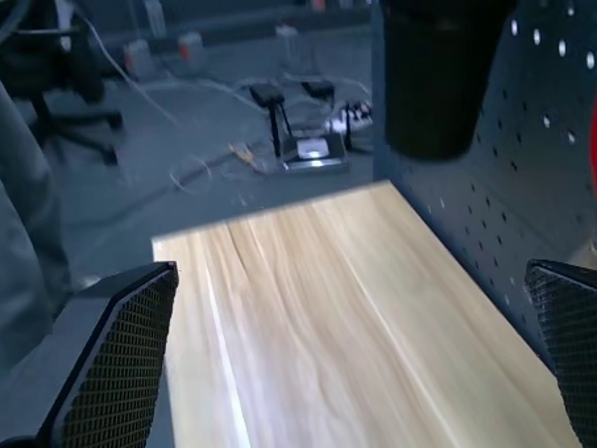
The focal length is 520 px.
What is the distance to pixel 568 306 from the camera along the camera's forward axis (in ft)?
0.294

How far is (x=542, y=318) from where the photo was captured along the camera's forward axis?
10.1 centimetres

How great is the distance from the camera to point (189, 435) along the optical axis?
0.392 metres

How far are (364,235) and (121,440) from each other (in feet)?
1.673

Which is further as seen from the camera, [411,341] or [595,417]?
[411,341]

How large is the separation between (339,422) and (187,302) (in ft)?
0.635

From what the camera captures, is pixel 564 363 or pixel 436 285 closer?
pixel 564 363

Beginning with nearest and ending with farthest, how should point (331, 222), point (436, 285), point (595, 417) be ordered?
1. point (595, 417)
2. point (436, 285)
3. point (331, 222)

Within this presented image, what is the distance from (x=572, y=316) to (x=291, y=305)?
1.354 ft

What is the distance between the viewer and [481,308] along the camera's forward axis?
47.1 cm

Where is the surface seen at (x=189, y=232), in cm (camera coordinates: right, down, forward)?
(-12.6, 1.0, 60.0)

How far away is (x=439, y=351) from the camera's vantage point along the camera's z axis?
0.436 metres

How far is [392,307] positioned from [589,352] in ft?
1.328

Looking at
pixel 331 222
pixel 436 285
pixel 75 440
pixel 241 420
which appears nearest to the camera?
pixel 75 440

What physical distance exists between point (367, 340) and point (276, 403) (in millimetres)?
98

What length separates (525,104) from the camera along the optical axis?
377mm

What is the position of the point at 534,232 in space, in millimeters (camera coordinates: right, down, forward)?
(192, 7, 420)

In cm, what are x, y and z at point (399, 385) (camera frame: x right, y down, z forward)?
(8.1, 12.9, 41.3)

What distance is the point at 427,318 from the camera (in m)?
0.467

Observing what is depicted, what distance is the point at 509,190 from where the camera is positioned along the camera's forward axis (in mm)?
438

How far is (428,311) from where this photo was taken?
47.3cm

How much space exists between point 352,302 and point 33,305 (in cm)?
74.8

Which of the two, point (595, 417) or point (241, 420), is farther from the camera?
point (241, 420)
